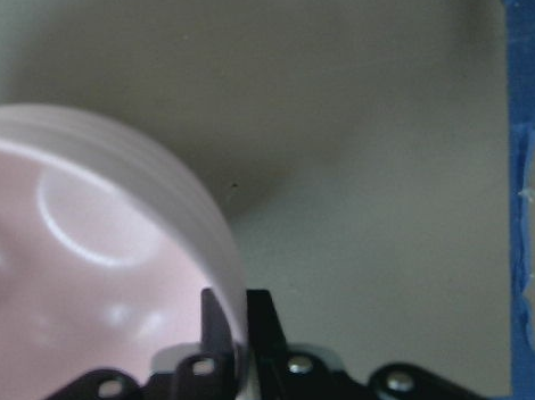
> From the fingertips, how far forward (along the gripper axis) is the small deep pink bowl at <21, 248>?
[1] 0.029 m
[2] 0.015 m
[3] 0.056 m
[1] 0.029 m
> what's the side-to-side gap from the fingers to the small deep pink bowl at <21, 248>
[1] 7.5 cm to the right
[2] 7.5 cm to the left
[2] 7.5 cm to the left
